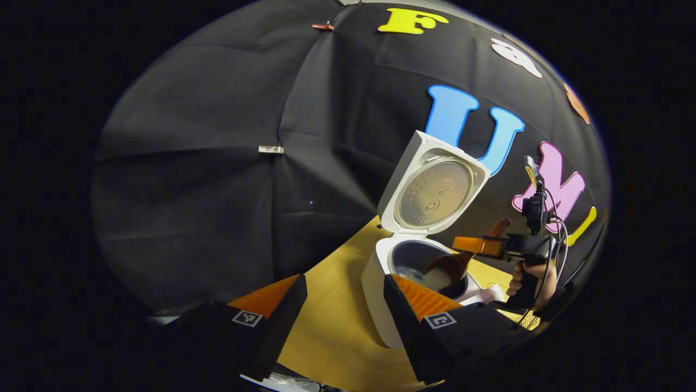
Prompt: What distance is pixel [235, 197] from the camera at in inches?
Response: 20.1 in from the camera.

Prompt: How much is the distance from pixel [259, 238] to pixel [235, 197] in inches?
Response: Straight line: 8.7 in.

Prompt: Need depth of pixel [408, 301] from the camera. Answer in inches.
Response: Estimated at 3.8 in.

